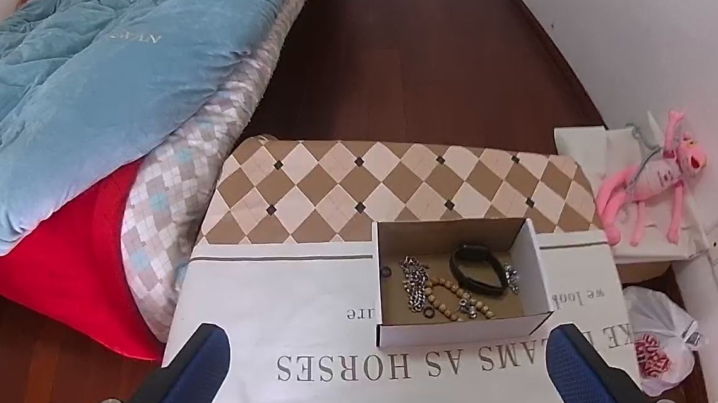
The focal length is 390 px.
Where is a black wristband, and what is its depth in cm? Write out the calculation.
Position in the image: (478, 253)
Opposite edges: (456, 249), (502, 295)
Span in pixels = sqrt((502 - 456)**2 + (295 - 249)**2) = 65 px
Actual span ~ 7.8 cm
Depth = focal length * actual span / span in pixels = 390 * 7.8 / 65 = 46.8 cm
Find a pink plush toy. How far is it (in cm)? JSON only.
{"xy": [640, 182], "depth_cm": 83.8}
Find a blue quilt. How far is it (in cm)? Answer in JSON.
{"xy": [83, 80], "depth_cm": 41.8}
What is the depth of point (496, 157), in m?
0.582
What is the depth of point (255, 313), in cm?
42.3
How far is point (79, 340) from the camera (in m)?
0.777
